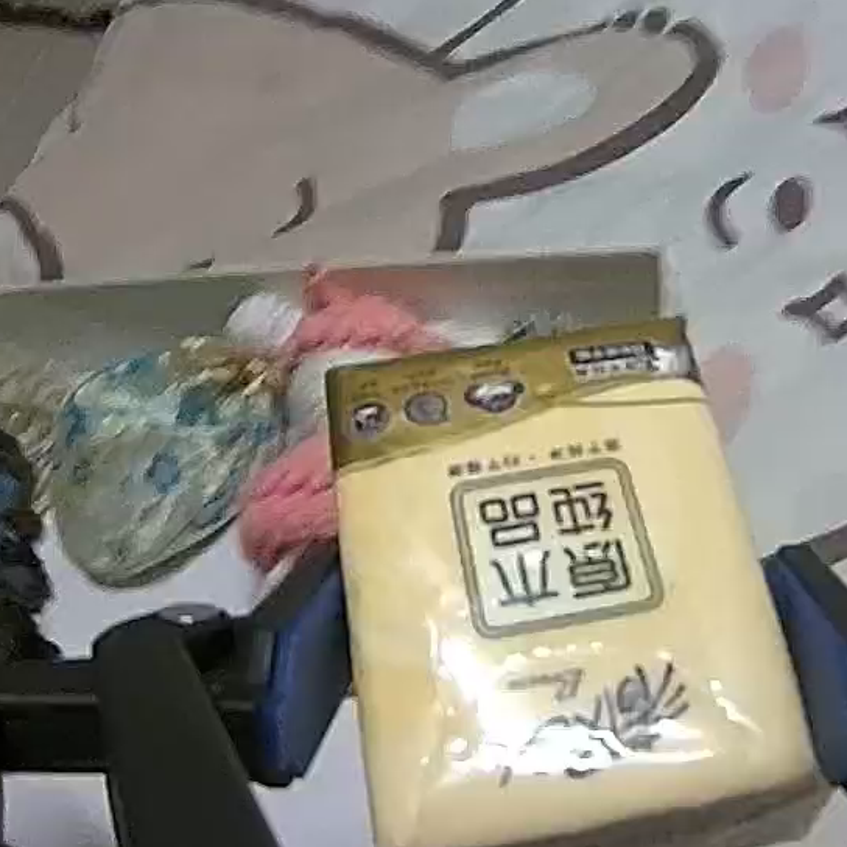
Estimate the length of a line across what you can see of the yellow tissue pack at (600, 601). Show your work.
Physical size ≈ 4.4 cm
Opposite edges: (351, 639), (762, 577)
Apparent size = √((762 - 351)² + (639 - 577)²) = 416 px
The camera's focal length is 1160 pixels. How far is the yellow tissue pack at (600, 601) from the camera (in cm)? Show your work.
Distance from the camera = focal length × physical size / apparent size = 1160 × 4.4 / 416 = 12.3 cm
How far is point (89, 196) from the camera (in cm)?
52.3
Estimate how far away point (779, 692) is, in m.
0.112
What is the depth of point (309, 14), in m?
0.581
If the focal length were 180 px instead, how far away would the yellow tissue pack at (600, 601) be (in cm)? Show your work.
Distance from the camera = focal length × physical size / apparent size = 180 × 4.4 / 416 = 1.9 cm
